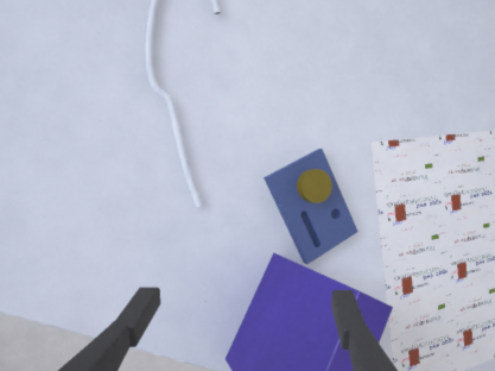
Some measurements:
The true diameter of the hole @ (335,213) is 11 millimeters.
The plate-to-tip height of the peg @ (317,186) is 11 millimeters.
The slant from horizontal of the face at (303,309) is 90 deg.
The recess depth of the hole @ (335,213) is 7 millimeters.
